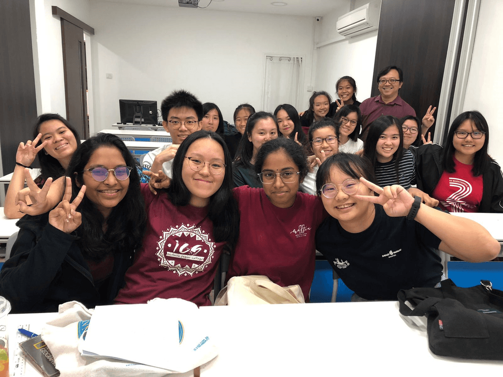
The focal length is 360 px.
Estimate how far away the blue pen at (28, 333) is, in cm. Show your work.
Edge pixels: (18, 329), (36, 336)
Actual size across the line of sight ≈ 5.9 cm
Apparent size = √((36 − 18)² + (336 − 329)²) = 19 px
Distance from the camera = focal length × actual size / apparent size = 360 × 5.9 / 19 = 111.8 cm
